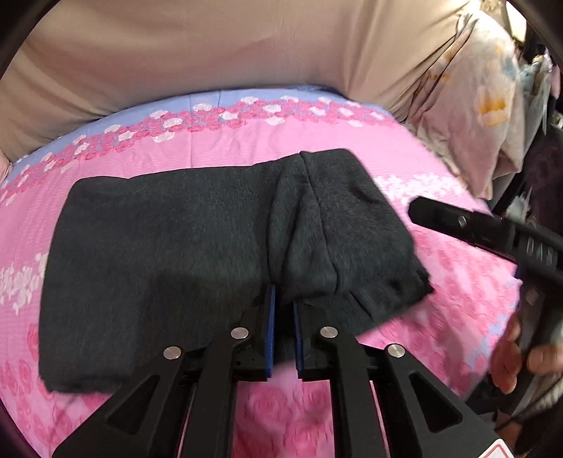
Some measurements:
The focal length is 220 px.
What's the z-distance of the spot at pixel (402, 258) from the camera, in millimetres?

138 mm.

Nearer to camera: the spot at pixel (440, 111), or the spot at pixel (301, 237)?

Should be the spot at pixel (301, 237).

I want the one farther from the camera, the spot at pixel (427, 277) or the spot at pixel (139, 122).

The more distant is the spot at pixel (139, 122).

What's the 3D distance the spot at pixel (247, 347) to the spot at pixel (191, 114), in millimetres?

It's about 408 mm.

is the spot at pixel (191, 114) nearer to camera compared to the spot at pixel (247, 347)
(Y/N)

N.

